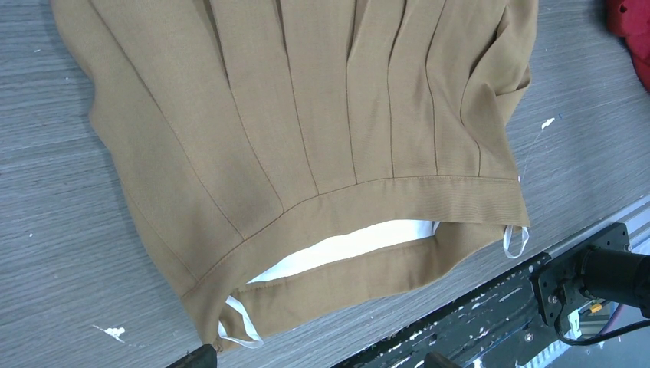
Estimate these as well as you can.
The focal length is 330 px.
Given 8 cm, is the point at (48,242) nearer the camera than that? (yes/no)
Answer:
No.
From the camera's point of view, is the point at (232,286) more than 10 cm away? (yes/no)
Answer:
Yes.
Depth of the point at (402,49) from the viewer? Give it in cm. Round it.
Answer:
27 cm.
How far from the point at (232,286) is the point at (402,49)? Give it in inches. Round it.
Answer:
9 in.
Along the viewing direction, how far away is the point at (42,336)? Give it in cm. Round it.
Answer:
20 cm.
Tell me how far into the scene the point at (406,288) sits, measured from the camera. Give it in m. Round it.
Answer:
0.28 m.
